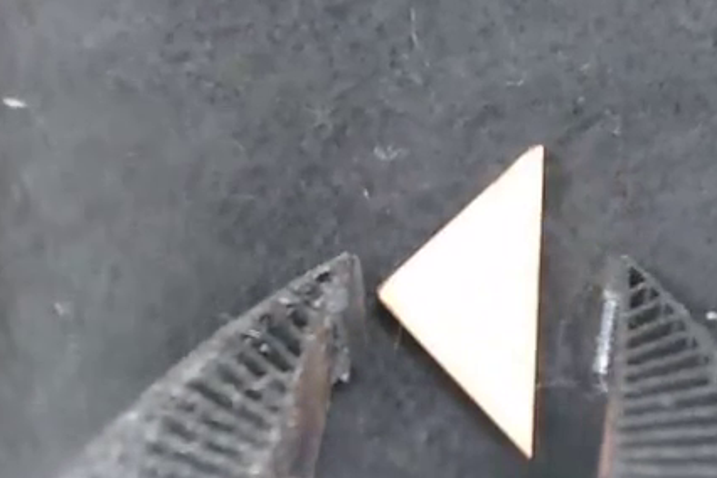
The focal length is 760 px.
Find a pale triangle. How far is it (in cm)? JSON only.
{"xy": [463, 293], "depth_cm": 11.6}
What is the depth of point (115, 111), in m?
0.12
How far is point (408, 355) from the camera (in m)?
0.12
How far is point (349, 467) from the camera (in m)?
0.12
